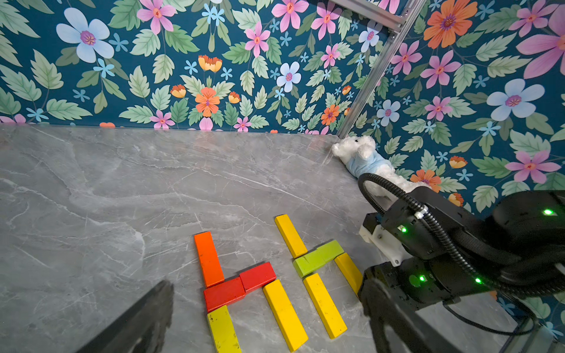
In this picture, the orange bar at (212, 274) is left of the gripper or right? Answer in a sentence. To line up with the orange bar at (212, 274), the gripper must shift left.
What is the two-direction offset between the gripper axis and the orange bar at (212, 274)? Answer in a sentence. Aligning the claw with the orange bar at (212, 274) in gripper coordinates takes 9.7 cm to the left and 18.8 cm down.
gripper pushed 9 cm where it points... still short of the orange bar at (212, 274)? Yes
